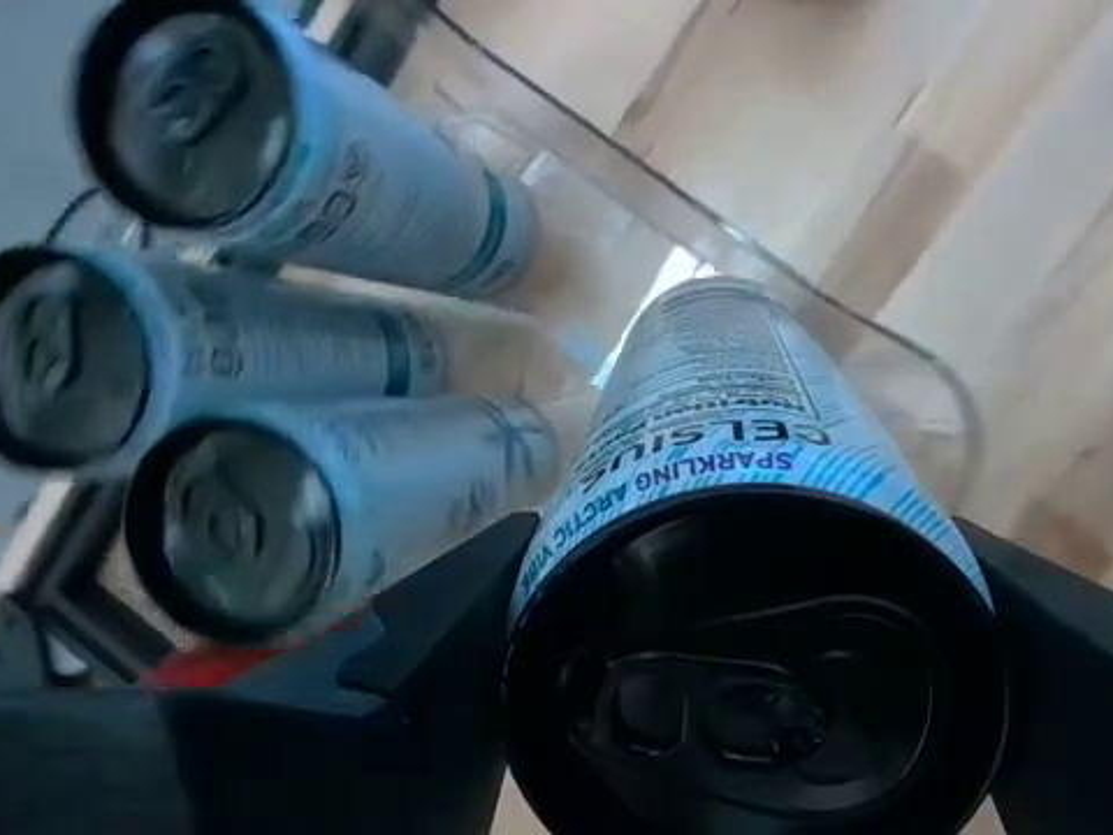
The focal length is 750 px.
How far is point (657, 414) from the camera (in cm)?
10.0
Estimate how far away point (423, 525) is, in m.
0.20
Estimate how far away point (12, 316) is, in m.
0.17
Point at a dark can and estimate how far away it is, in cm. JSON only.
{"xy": [754, 671], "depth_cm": 7.9}
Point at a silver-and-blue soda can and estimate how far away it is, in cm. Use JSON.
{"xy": [295, 502], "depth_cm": 16.7}
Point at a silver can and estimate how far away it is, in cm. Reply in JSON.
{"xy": [105, 344], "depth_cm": 17.0}
